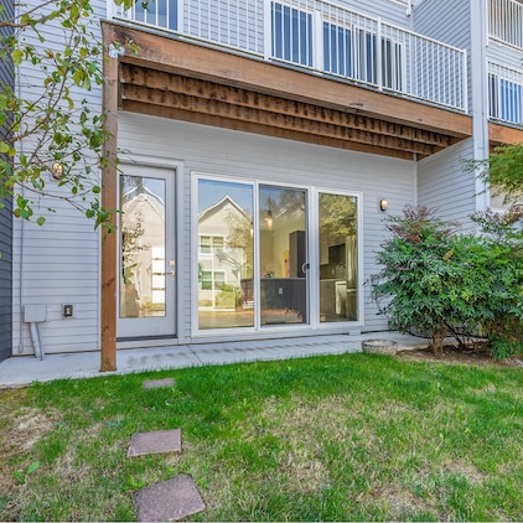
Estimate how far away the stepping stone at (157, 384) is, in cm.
306.8
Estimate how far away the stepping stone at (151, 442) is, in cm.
209.2
